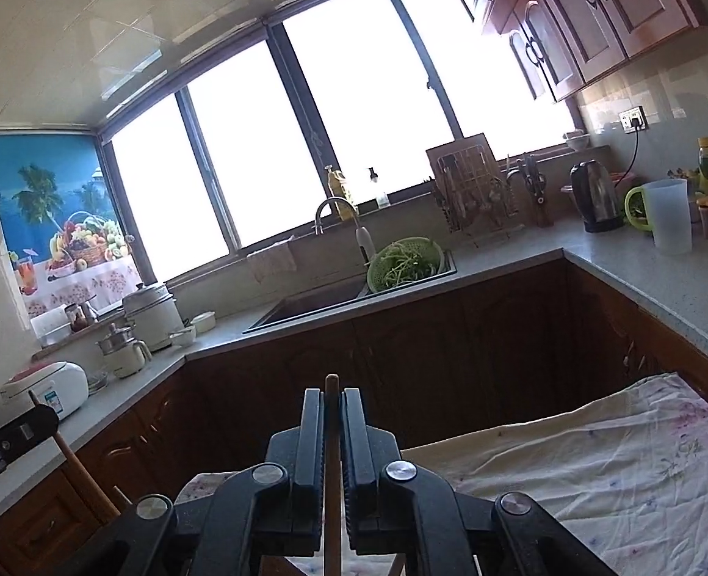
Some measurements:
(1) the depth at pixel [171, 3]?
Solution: Roughly 117.3 cm
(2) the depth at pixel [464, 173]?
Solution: Roughly 137.1 cm
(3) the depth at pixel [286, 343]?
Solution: Roughly 127.2 cm
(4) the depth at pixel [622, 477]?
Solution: Roughly 29.1 cm
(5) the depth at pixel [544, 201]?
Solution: Roughly 131.3 cm
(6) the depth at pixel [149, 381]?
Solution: Roughly 116.8 cm
